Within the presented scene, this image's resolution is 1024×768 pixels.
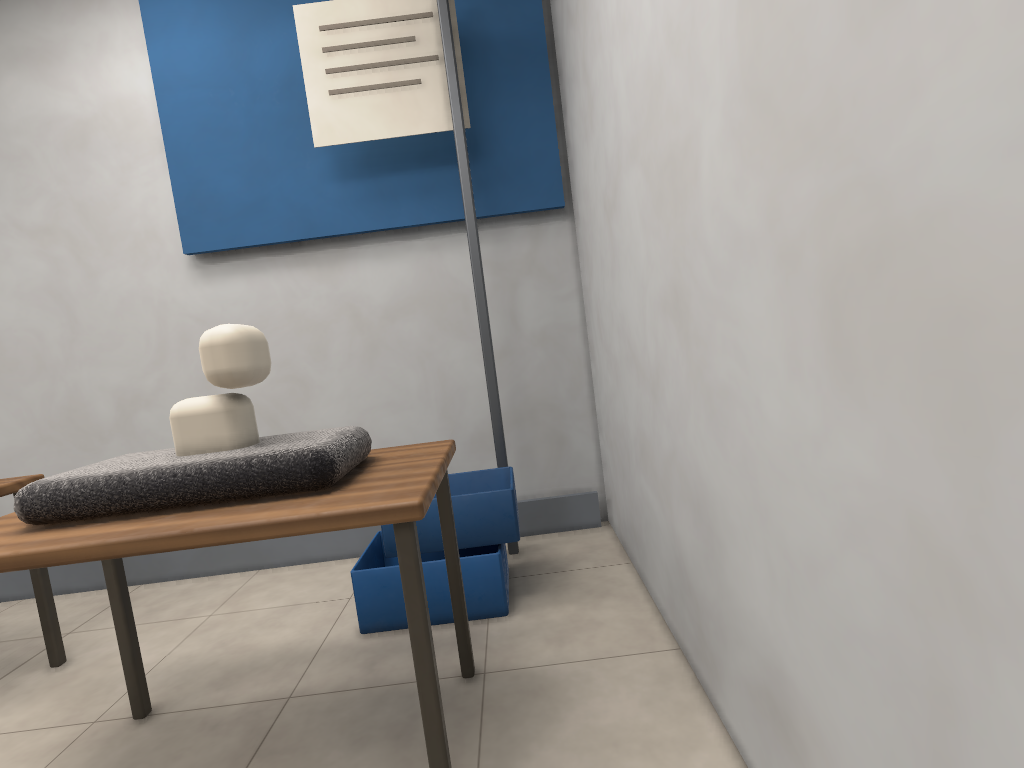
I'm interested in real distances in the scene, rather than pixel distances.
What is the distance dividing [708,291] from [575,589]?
1391 millimetres

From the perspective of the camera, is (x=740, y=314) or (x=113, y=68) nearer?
(x=740, y=314)

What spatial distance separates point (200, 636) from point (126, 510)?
122.5cm

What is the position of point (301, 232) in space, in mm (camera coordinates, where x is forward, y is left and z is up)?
(2428, 1011, 728)

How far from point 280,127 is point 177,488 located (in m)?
1.996

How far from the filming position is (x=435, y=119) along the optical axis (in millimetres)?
2242

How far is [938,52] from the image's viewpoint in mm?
444

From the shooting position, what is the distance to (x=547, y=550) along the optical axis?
2365mm

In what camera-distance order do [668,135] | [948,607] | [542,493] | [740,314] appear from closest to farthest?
[948,607]
[740,314]
[668,135]
[542,493]

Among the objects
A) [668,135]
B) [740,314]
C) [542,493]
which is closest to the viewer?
[740,314]

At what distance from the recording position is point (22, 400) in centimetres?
255.2

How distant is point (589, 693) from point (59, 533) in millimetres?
1309

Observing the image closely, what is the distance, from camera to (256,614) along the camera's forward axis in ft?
6.878

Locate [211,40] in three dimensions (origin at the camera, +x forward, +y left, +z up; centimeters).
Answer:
(235.2, 139.8, 159.8)

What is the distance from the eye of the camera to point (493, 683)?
1.487m

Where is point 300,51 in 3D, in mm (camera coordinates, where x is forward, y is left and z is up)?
(2213, 926, 1456)

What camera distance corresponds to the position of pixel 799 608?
2.633 ft

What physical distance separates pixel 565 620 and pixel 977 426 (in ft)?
5.088

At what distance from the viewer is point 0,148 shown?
8.037 feet

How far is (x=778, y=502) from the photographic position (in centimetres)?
82.7

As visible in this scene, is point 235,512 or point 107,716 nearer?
point 235,512

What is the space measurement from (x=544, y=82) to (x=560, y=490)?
1989 millimetres
